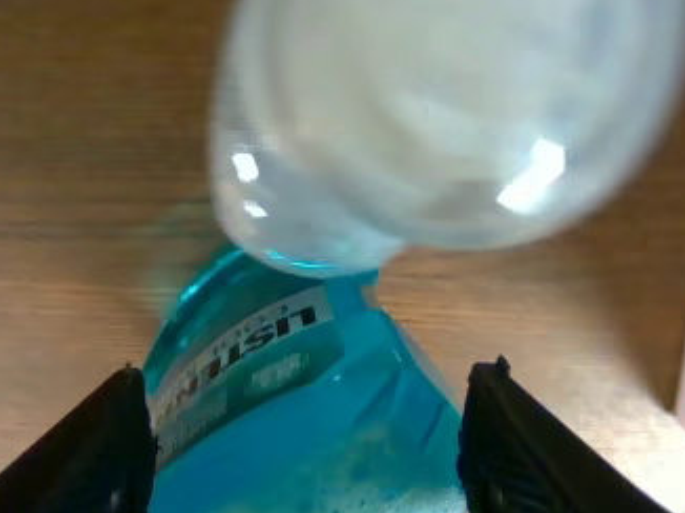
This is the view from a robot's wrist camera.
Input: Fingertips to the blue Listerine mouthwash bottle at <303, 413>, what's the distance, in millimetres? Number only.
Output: 2
